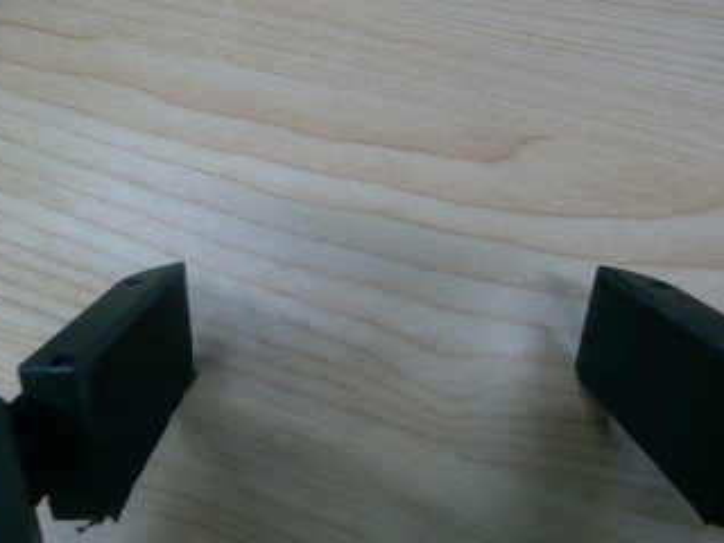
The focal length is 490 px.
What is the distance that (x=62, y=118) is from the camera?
0.130 meters

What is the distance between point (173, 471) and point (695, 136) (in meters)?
0.151

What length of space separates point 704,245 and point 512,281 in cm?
4.8

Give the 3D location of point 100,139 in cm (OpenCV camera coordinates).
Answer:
(-7.0, -3.5, 12.7)

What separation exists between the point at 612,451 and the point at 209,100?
128 millimetres

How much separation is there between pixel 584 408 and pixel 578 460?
0.41 inches

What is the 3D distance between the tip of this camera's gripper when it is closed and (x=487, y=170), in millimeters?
45

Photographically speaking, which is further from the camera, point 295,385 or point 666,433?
point 295,385

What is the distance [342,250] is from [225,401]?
0.042 meters

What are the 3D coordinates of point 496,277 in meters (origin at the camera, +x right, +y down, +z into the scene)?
(0.030, 0.001, 0.113)

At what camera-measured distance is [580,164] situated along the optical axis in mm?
129

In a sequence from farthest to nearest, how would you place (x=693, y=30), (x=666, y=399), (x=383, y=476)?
(x=693, y=30), (x=383, y=476), (x=666, y=399)

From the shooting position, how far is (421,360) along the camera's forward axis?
0.103 m

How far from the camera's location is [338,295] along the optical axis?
0.358ft

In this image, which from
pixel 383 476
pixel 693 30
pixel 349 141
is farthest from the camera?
pixel 693 30

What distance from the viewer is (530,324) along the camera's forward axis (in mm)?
108

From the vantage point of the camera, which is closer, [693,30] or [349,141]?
[349,141]

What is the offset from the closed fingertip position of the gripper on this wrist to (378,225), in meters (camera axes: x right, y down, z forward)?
(0.001, -0.017, 0.005)

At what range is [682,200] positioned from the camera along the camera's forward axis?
125 millimetres

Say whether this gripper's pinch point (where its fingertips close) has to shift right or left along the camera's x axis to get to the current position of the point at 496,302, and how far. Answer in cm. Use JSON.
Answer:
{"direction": "right", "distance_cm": 2.7}

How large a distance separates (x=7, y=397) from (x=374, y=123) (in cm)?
10.7

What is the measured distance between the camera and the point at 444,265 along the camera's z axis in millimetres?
114

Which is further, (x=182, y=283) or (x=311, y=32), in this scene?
(x=311, y=32)

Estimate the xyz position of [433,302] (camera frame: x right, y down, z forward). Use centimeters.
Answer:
(1.6, 0.7, 10.9)

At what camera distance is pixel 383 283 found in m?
0.111

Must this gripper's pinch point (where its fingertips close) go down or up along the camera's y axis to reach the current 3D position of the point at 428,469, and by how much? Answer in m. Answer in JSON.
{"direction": "down", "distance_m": 0.031}

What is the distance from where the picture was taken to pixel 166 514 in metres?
0.088
